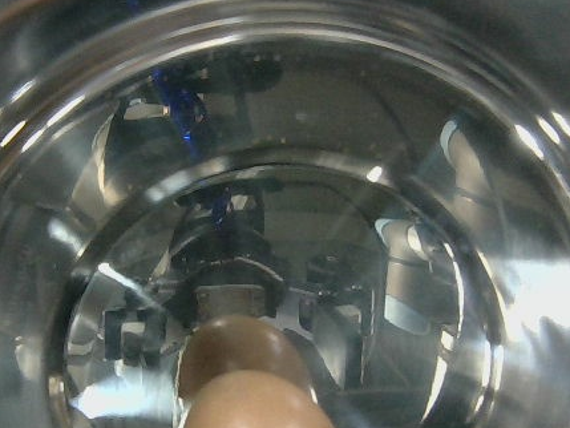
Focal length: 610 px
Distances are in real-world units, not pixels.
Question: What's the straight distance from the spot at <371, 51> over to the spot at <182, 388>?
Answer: About 10.5 cm.

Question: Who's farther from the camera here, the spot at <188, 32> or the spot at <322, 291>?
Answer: The spot at <322, 291>.

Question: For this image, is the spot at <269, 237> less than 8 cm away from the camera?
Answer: No.

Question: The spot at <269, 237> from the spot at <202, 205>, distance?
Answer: About 2.3 cm.

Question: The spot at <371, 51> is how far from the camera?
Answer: About 15.2 cm.

